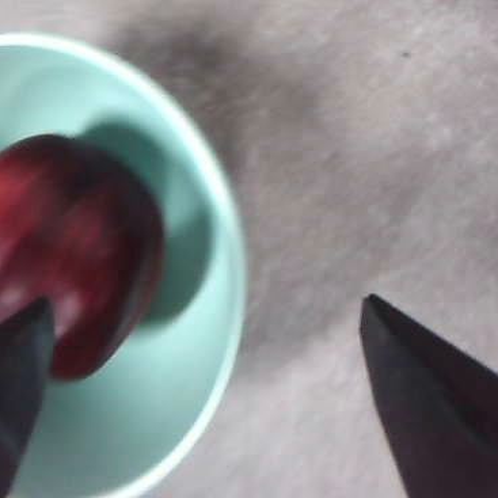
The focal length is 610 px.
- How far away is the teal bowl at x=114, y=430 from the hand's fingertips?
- 7.2 cm
